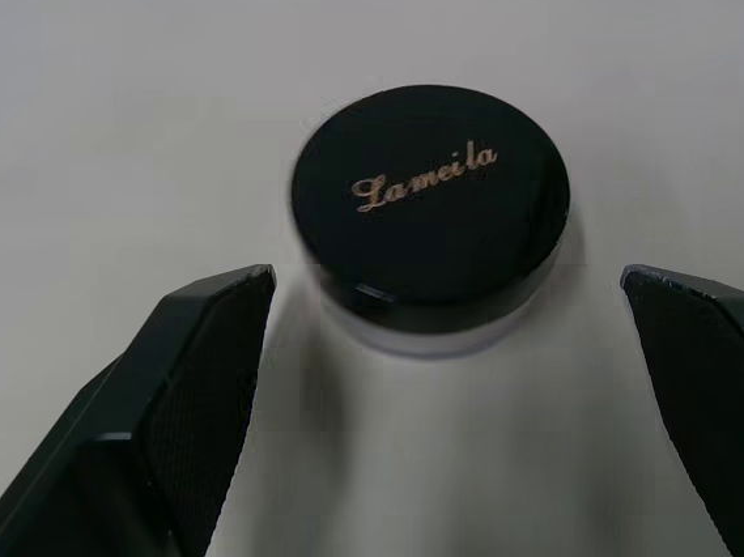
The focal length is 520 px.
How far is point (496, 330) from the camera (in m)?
0.107
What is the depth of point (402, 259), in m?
0.088
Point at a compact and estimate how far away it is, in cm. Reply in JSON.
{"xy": [432, 190], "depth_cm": 9.4}
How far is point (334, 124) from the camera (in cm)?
10.2
